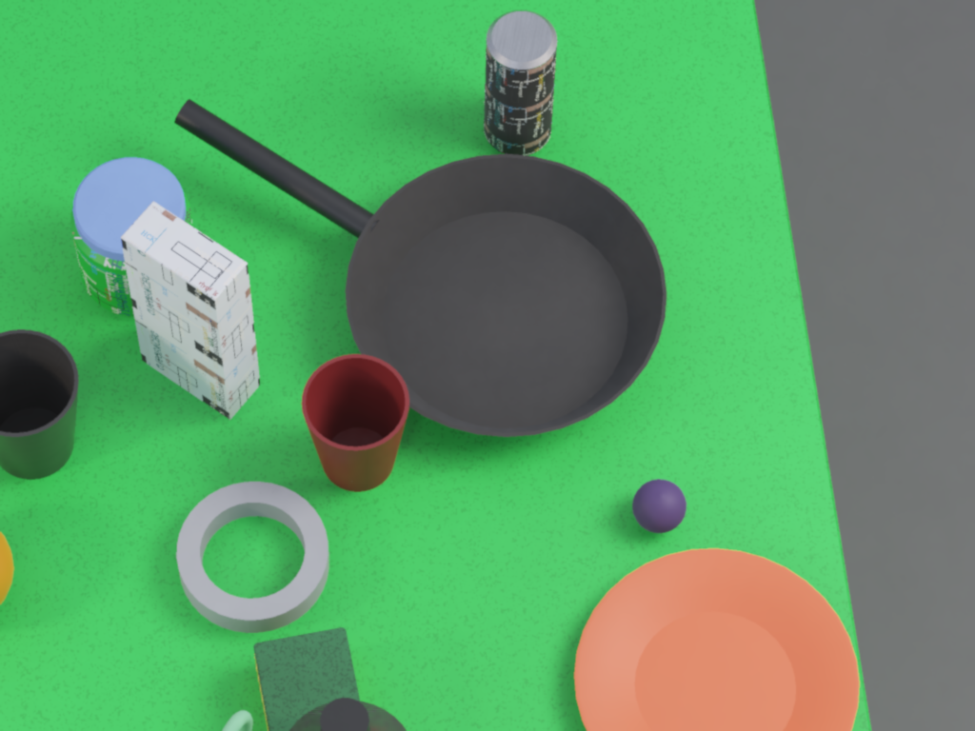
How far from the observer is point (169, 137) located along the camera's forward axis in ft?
8.214

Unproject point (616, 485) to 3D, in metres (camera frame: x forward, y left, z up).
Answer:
(2.372, -0.095, -0.089)

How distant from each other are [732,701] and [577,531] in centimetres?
17.3

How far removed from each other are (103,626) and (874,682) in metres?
1.006

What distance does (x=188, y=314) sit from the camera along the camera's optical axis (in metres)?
2.279

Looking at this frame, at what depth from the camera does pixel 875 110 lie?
11.057ft

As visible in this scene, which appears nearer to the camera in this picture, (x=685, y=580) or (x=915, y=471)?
(x=685, y=580)

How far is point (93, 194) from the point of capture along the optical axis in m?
2.366

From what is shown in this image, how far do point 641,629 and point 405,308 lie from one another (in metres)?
0.315

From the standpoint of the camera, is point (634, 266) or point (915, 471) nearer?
point (634, 266)

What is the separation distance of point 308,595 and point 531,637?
0.163m

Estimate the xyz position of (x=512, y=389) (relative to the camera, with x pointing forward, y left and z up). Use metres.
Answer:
(2.403, -0.019, -0.018)

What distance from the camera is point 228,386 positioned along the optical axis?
7.699 feet

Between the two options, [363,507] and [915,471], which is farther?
[915,471]

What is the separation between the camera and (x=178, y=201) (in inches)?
93.07

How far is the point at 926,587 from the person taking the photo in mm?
3122

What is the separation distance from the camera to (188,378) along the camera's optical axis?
238.0 centimetres
